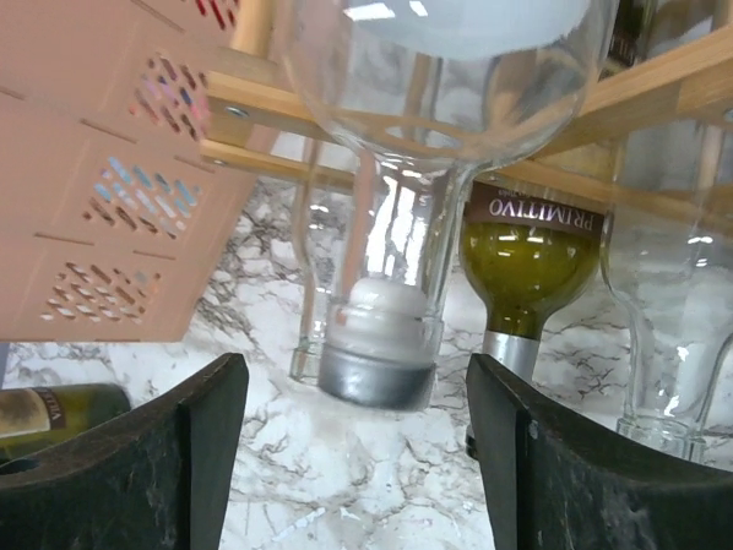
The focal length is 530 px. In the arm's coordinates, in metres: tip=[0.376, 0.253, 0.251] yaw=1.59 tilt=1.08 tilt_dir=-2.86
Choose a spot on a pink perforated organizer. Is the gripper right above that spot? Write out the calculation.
Pink perforated organizer: pixel (48, 211)
Spot straight below the gripper: (359, 364)
Error right in the image ≈ -0.267 m
Error up in the image ≈ 0.105 m
Image right, in the arm's axes = (cos(yaw), sin(yaw)) = (cos(1.59), sin(1.59)) = (-0.019, 1.000)
Image up, in the arm's axes = (-sin(yaw), cos(yaw)) = (-1.000, -0.019)
Move = error right × image right + error up × image up = -0.267 × (-0.019, 1.000) + 0.105 × (-1.000, -0.019) = (-0.100, -0.269) m
Goal = tip + move = (0.376, 0.253) + (-0.100, -0.269) = (0.276, -0.016) m
Distance to move = √((-0.100)² + (-0.269)²) = 0.287 m
Lined up (within 0.02 m)? 0.287 ≥ 0.02, so no
